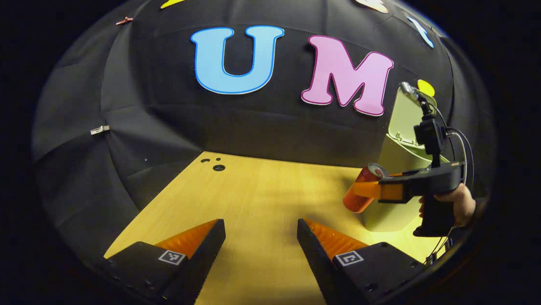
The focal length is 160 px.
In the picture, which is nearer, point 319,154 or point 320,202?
point 320,202

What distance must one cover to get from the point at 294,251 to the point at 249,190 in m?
0.28

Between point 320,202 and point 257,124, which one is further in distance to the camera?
point 257,124

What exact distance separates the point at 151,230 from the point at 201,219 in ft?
0.54

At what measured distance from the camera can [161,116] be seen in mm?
562

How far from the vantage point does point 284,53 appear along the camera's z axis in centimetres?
43.0

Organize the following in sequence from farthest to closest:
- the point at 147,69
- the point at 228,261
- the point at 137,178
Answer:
the point at 137,178 → the point at 147,69 → the point at 228,261

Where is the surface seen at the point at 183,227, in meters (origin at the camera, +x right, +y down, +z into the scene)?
(-0.233, 0.236, 0.331)

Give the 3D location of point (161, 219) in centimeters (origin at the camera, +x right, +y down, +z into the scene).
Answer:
(-31.5, 22.6, 33.3)

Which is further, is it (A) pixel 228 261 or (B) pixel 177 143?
(B) pixel 177 143

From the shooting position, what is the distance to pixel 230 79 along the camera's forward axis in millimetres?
477

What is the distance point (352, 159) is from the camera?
65.9 cm

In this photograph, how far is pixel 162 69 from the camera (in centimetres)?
42.9

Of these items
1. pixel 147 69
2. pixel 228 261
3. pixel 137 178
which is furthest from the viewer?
pixel 137 178

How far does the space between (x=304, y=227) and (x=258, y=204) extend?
14.04 inches

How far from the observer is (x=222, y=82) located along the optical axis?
1.585 feet

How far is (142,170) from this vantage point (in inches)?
22.14

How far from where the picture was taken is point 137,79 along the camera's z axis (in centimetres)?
41.9

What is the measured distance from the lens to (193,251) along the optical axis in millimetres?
80

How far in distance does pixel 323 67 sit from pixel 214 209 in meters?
0.64

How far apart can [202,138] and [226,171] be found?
0.690ft

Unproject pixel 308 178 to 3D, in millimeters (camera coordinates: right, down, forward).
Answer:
(158, 122, 617)

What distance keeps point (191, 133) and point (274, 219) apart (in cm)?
53.3
